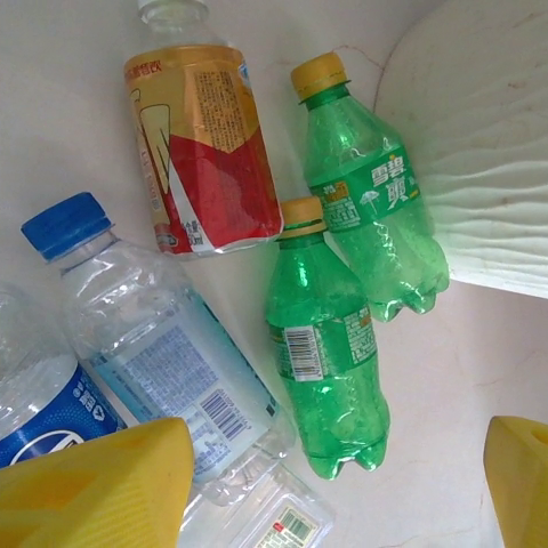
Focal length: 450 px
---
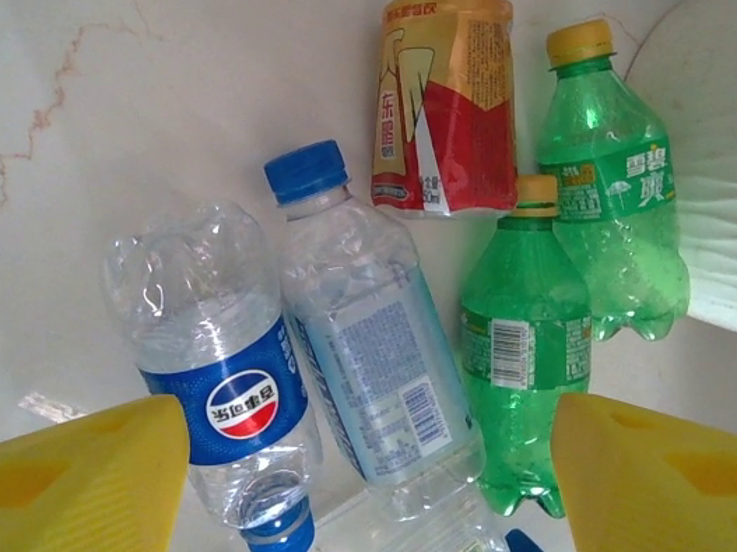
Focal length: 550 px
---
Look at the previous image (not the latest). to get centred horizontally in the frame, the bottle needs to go left.
